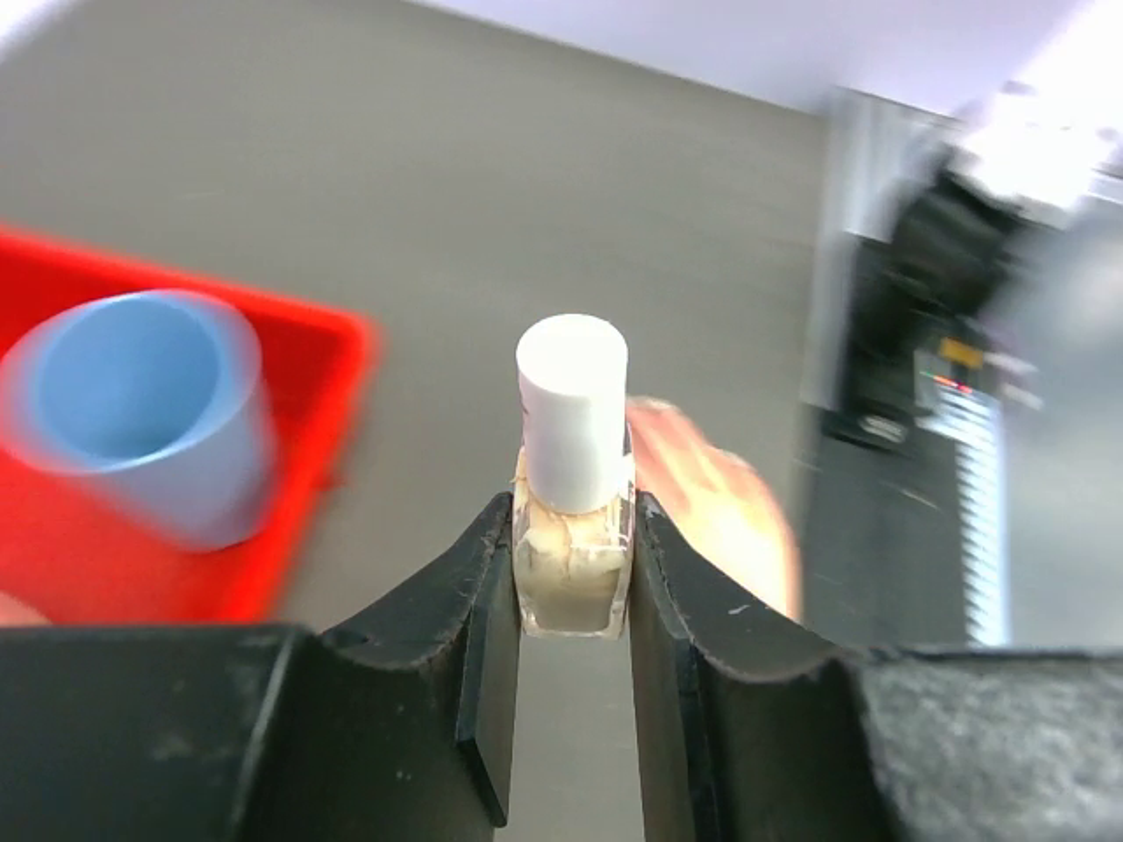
Give me the width of the cap seen at column 571, row 358, please. -> Looks like 15 mm.
Figure out whether the cap seen at column 571, row 358 or the tray seen at column 76, row 562 is nearer the camera. -> Pretty sure it's the cap.
What is the Euclidean distance between the small pale bottle seen at column 574, row 472 and the tray seen at column 76, row 562? -> approx 379 mm
